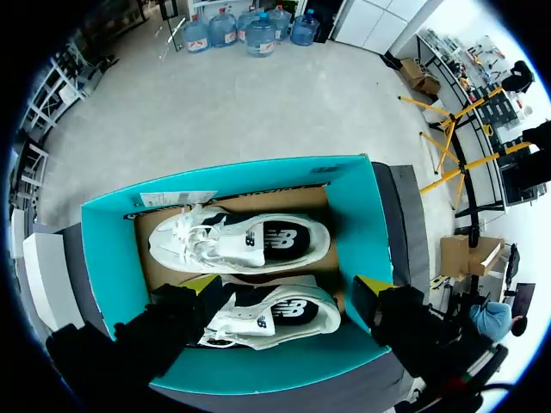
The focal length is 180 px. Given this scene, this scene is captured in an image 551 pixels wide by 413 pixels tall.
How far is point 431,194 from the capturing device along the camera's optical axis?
138.4 cm

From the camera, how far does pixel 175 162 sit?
1.038 m

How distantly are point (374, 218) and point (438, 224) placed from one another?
1843 millimetres

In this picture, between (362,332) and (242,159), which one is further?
(242,159)

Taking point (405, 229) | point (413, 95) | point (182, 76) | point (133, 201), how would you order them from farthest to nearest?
point (413, 95) → point (182, 76) → point (405, 229) → point (133, 201)

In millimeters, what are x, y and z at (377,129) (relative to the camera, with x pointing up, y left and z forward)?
(733, -791, 1353)

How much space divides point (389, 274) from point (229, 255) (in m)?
0.198

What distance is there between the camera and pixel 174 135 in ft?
3.450

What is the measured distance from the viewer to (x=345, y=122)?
129.8 cm

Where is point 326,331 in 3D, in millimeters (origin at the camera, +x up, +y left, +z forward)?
(-164, -52, 204)

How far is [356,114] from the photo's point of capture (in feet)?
4.378

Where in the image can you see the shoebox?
[108, 258]

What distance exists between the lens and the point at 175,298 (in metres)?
0.062

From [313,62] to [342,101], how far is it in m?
0.593

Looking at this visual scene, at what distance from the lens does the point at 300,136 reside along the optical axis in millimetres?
1210

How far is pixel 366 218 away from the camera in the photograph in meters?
0.223

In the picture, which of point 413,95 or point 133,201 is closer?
point 133,201

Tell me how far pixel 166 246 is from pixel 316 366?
28.1 centimetres
